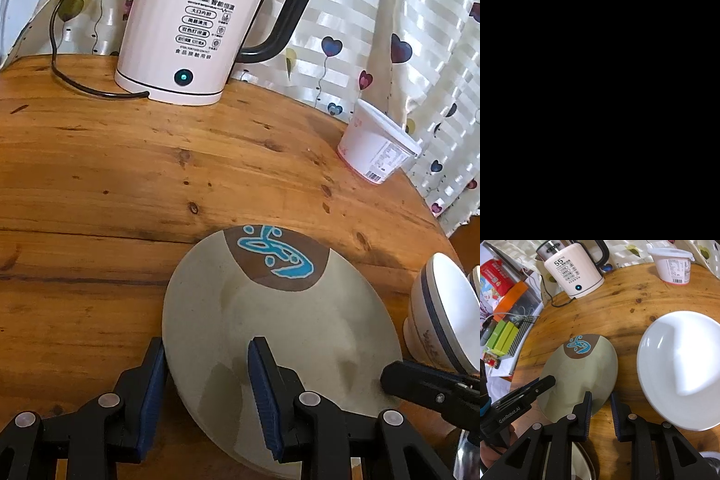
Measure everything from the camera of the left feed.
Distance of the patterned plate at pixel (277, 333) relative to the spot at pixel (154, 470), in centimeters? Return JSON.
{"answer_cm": 9.3}
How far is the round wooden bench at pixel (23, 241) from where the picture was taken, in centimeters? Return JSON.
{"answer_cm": 13.0}
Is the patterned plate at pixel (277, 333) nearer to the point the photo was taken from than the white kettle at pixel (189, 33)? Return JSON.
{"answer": true}
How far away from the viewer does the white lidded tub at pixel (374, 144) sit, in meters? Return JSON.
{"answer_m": 0.339}
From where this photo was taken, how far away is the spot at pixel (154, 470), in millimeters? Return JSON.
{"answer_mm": 91}
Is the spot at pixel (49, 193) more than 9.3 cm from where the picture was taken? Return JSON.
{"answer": true}
